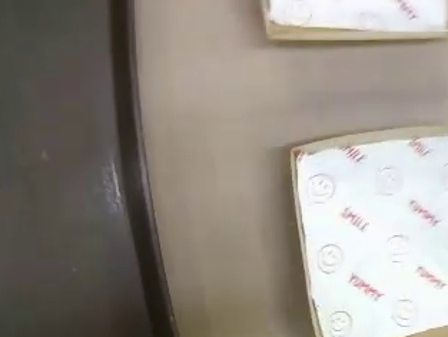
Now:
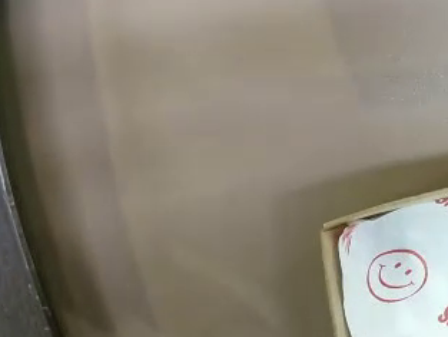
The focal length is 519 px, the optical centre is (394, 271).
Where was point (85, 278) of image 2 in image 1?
[156, 192]
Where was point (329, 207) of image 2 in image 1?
[288, 157]
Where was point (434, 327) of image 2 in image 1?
[339, 220]
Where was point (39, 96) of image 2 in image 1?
[144, 94]
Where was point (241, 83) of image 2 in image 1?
[249, 97]
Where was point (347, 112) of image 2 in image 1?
[297, 112]
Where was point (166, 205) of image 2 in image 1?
[208, 153]
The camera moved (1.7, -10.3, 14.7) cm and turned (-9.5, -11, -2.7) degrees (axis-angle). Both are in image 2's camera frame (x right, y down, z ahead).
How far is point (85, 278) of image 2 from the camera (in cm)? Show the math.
Same point in image 1: (156, 192)
Lens distortion: too large to triangulate
Depth by eye ≈ 14.5 cm
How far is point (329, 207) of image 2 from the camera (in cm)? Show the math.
Same point in image 1: (288, 157)
Lens distortion: small
Corrected for the turn = (288, 157) rotated by (9.5, 11, 2.7) degrees = (394, 63)
Shift in y = 63 - 207 = -144 px
Pixels from centre = 63 - 271 = -208 px
Depth = (focal length * move down - pixels from centre * move ahead) / shift = (519 * (-10.3) - (-208) * 14.7) / (-144) = (-5345.7 - (-3057.6)) / (-144) = -2288.1 / (-144) = 15.9 cm
